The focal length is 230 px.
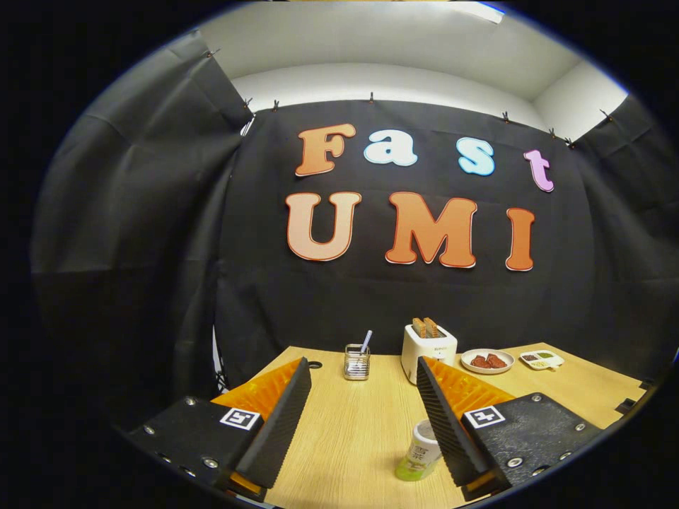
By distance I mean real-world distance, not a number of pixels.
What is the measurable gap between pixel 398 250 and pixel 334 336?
1.423 feet

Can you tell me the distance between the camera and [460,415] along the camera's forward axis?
66 mm

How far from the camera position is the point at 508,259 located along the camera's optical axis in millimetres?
730

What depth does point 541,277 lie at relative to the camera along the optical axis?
27.32 inches

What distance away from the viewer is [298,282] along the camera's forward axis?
86.2 centimetres

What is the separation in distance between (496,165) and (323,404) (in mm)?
1185

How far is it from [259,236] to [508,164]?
3.823 ft

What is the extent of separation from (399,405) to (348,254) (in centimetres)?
58.9

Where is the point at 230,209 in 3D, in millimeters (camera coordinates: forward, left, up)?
(940, 492, 231)

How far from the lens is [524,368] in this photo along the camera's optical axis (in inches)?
18.28

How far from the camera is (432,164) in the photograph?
82.4 centimetres

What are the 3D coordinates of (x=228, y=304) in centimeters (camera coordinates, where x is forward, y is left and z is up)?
(87.0, 47.0, -23.0)

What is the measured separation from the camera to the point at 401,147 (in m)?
0.856

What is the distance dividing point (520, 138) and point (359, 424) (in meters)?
1.495

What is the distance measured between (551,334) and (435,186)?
93.3cm

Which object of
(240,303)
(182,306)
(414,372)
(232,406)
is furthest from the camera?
(240,303)

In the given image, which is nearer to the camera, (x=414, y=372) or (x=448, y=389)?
(x=448, y=389)

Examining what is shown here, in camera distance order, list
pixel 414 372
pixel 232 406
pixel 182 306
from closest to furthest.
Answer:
pixel 232 406, pixel 414 372, pixel 182 306

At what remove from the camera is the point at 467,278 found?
74.8cm

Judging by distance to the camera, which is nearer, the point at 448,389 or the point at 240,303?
the point at 448,389

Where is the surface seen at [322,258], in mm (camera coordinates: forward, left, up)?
(850, 62, -16)

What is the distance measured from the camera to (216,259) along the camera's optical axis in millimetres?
890

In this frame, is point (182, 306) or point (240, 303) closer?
point (182, 306)
